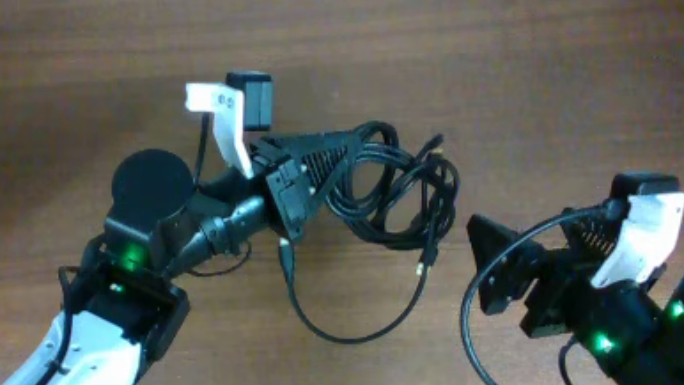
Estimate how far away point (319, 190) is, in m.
0.659
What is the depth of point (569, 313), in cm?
59.0
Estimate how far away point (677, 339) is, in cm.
49.4
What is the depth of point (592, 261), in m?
0.578
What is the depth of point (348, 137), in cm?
66.1
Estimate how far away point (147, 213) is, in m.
0.541
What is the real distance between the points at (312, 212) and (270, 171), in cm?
6.9
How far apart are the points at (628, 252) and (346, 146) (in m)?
0.236
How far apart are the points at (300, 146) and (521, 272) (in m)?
0.191
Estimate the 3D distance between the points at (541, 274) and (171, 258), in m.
0.272
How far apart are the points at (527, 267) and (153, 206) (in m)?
0.264
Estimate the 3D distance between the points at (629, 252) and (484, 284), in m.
0.122
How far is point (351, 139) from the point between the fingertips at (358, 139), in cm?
1.1
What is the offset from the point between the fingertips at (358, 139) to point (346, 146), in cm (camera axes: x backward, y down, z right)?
0.9, 0.7, -1.1
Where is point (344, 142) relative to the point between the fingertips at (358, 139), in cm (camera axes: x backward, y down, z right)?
1.1, 0.5, -1.3
